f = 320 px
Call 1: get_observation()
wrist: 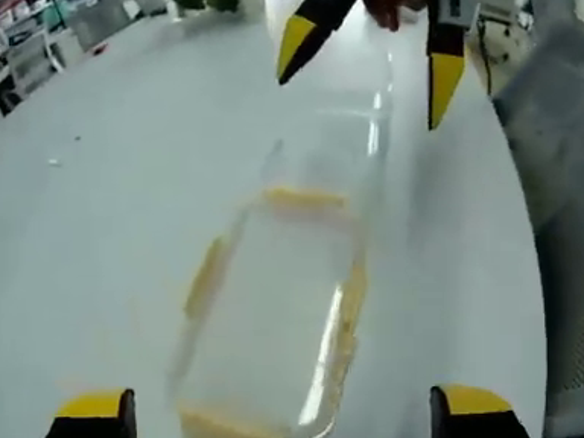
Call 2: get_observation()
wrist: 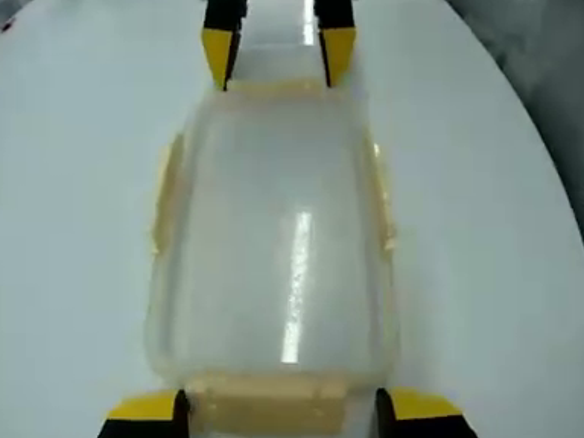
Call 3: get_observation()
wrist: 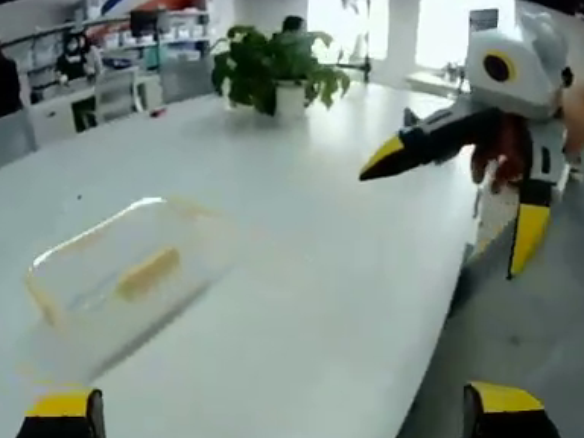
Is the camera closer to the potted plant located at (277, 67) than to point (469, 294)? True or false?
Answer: False
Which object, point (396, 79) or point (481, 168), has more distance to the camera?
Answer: Probably point (396, 79).
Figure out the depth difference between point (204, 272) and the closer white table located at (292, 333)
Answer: Point (204, 272) is farther by 6.6cm.
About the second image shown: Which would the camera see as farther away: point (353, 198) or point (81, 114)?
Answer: Looks like point (81, 114).
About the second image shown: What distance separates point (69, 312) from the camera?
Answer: Its depth is about 13.7cm.
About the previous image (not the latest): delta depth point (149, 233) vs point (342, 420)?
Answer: By about 5.2cm.
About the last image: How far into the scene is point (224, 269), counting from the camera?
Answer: Looks like 34.7cm.
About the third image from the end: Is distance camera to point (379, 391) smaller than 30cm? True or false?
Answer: True
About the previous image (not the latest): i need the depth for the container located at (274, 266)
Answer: Estimated at 14.9cm.
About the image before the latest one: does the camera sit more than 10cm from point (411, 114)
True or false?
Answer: True
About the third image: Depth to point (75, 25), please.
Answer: I'd estimate 319.3cm.
